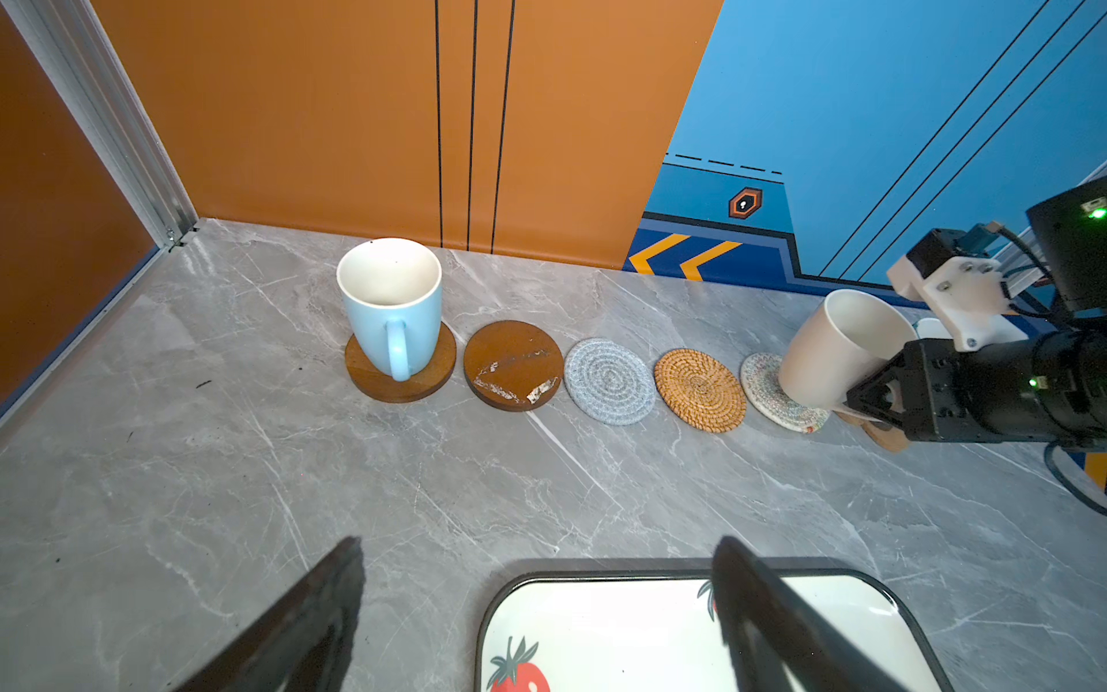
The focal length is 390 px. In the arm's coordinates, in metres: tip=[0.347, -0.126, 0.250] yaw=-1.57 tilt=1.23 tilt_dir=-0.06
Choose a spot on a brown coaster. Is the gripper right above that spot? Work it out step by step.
Brown coaster: pixel (365, 377)
Where the gripper would land: (469, 672)
Error right in the image ≈ -0.126 m
Error up in the image ≈ 0.208 m
Image right, in the arm's axes = (cos(yaw), sin(yaw)) = (cos(-1.57), sin(-1.57)) = (0.001, -1.000)
Image up, in the arm's axes = (-sin(yaw), cos(yaw)) = (1.000, 0.001)
Move = error right × image right + error up × image up = -0.126 × (0.001, -1.000) + 0.208 × (1.000, 0.001) = (0.208, 0.126) m
Target = tip + move = (0.347, -0.126) + (0.208, 0.126) = (0.555, 0.000) m
Length of the move = √(0.208² + 0.126²) = 0.243 m
Lined up (within 0.02 m)? 0.243 ≥ 0.02, so no
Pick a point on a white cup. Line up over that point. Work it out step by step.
White cup: pixel (838, 347)
Where the gripper would land: (469, 672)
Error right in the image ≈ 0.302 m
Error up in the image ≈ 0.209 m
Image right, in the arm's axes = (cos(yaw), sin(yaw)) = (cos(-1.57), sin(-1.57)) = (0.001, -1.000)
Image up, in the arm's axes = (-sin(yaw), cos(yaw)) = (1.000, 0.001)
Move = error right × image right + error up × image up = 0.302 × (0.001, -1.000) + 0.209 × (1.000, 0.001) = (0.209, -0.302) m
Target = tip + move = (0.347, -0.126) + (0.209, -0.302) = (0.556, -0.428) m
Length of the move = √(0.209² + (-0.302)²) = 0.367 m
Lined up already (within 0.02 m)? 0.367 ≥ 0.02, so no
